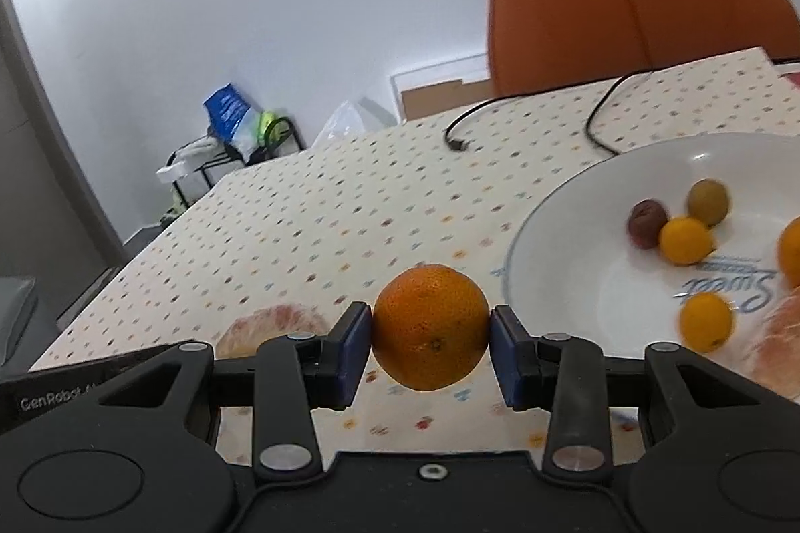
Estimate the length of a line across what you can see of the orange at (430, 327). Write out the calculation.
True size ≈ 3.4 cm
Edge pixels: (430, 265), (430, 390)
Size in pixels = 390 - 265 = 125 px
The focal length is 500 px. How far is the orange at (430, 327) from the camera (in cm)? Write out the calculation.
Distance from the camera = focal length * true size / size in pixels = 500 * 3.4 / 125 = 13.6 cm
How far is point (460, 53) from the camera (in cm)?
173.1
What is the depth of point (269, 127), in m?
1.87
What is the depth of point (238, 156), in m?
1.94
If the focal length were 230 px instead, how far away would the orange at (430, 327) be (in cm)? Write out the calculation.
Distance from the camera = focal length * true size / size in pixels = 230 * 3.4 / 125 = 6.3 cm
